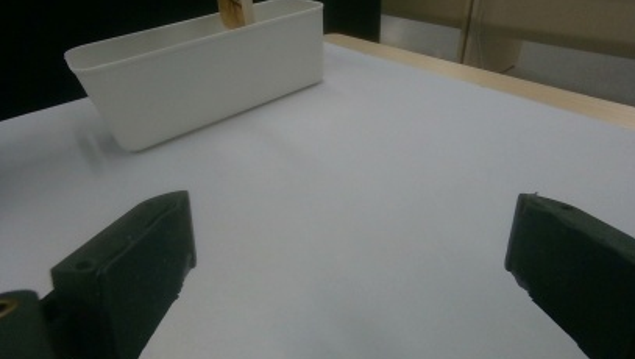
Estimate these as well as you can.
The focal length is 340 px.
Identify whichever of the spot at pixel <542, 110> and the spot at pixel <615, 100> lies farther from the camera.
The spot at pixel <615, 100>
How far off is the bin at <198, 67> from the spot at pixel <542, 110>?
360 millimetres
Checking: how far is the bin at <198, 67> from my camera right now?
348 millimetres
Tell me the distance between the camera and the spot at pixel <387, 27>.
2548 millimetres
Guess how far the spot at pixel <484, 247> is from the lens.
225 millimetres
What depth does the camera see the spot at pixel <209, 298> at?
214 millimetres
The spot at pixel <532, 325> — depth?
182 millimetres
I'd like the distance from the camera to the spot at pixel <537, 14>.
1392 millimetres
